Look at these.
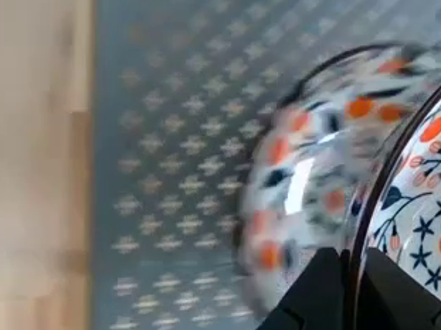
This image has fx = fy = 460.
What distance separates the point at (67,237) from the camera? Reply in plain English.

Close to 30.7 centimeters.

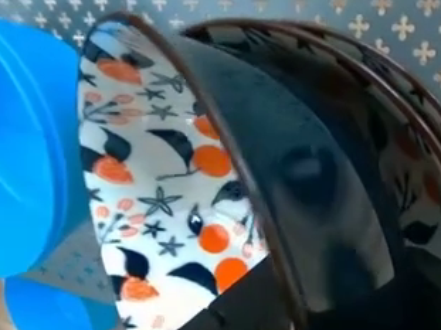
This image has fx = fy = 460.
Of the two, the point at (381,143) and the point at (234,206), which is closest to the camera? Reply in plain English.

The point at (381,143) is closer to the camera.

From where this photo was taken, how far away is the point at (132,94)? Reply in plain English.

Close to 15.6 centimeters.

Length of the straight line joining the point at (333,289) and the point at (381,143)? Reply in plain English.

roughly 4.7 centimeters

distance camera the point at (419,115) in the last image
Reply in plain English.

Roughly 10.3 centimeters.

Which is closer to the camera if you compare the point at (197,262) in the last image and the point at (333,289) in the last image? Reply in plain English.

That would be the point at (333,289) in the last image.

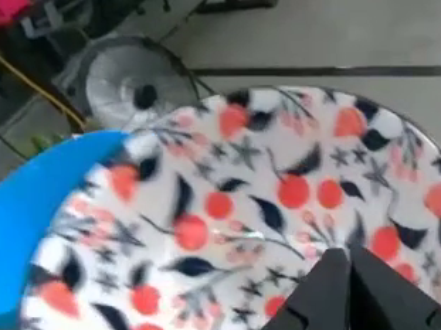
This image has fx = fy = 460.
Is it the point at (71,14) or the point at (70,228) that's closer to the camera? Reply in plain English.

The nearer one is the point at (70,228).

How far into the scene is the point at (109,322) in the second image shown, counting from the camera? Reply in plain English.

That's 47.9 centimeters.

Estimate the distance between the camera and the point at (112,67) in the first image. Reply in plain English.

Around 30.7 centimeters.

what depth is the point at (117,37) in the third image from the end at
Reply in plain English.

Roughly 30.6 centimeters.

